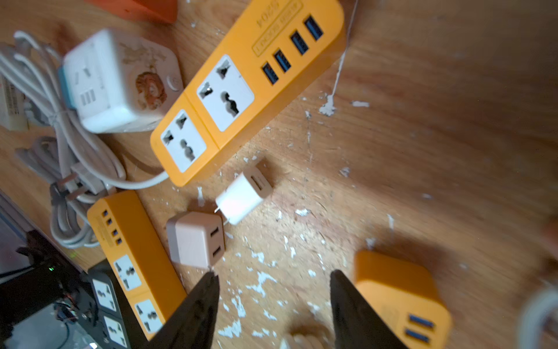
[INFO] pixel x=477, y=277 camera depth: 4.8 inches
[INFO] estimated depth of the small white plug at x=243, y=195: 5.6 inches
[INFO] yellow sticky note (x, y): can't see any yellow sticky note
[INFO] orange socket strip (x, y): x=241, y=87
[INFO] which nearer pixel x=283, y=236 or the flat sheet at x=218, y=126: no flat sheet in this image
